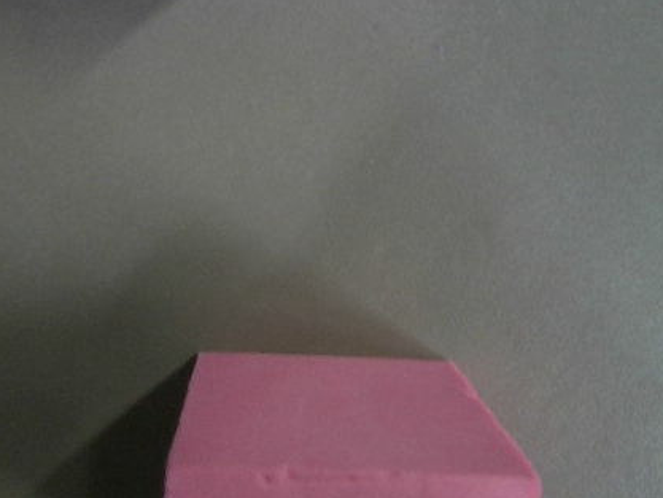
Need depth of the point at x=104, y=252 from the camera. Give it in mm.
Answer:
about 172 millimeters
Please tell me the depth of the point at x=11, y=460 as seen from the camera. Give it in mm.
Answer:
about 179 millimeters
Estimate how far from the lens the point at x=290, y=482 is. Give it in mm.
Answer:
about 121 millimeters
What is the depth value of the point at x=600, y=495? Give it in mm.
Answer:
about 195 millimeters
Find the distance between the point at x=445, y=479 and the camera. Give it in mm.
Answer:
about 124 millimeters
